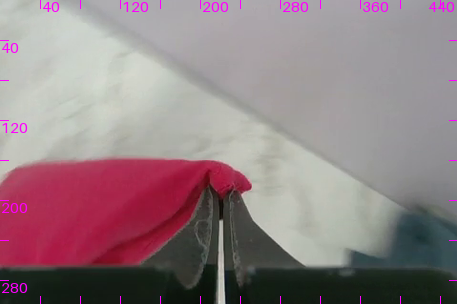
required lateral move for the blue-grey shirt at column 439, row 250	right
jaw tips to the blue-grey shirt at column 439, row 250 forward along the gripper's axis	0.12 m
